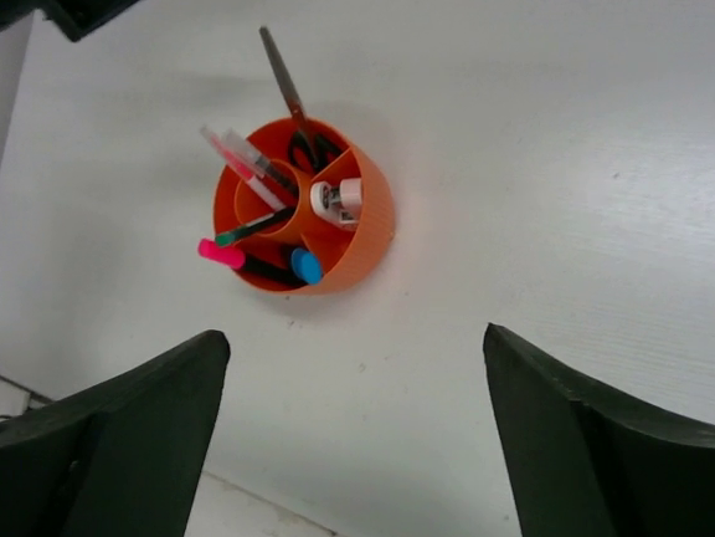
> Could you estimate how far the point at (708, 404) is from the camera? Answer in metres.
0.358 m
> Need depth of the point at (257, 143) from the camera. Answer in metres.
0.446 m
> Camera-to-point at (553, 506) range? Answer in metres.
0.093 m
